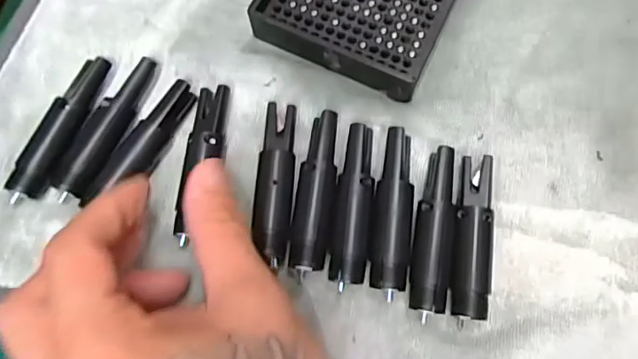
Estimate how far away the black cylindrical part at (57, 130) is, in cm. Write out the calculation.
Opposite edges: (98, 57), (14, 203)
Physical span ≈ 7.8 cm
Span in pixels = √((98 - 14)² + (203 - 57)²) = 168 px
Focal length ≈ 510 px
Depth = focal length · physical span / span in pixels = 510 · 7.8 / 168 = 23.7 cm
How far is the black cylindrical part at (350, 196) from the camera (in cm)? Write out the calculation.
Opposite edges: (358, 122), (343, 289)
Physical span ≈ 7.4 cm
Span in pixels = √((358 - 343)² + (289 - 122)²) = 168 px
Depth = focal length · physical span / span in pixels = 510 · 7.4 / 168 = 22.5 cm
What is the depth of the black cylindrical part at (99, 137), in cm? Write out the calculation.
Opposite edges: (153, 59), (60, 199)
Physical span ≈ 7.8 cm
Span in pixels = √((153 - 60)² + (199 - 59)²) = 168 px
Depth = focal length · physical span / span in pixels = 510 · 7.8 / 168 = 23.7 cm
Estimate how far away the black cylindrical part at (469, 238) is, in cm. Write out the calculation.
Opposite edges: (483, 156), (472, 319)
Physical span ≈ 7.3 cm
Span in pixels = √((483 - 472)² + (319 - 156)²) = 163 px
Depth = focal length · physical span / span in pixels = 510 · 7.3 / 163 = 22.8 cm
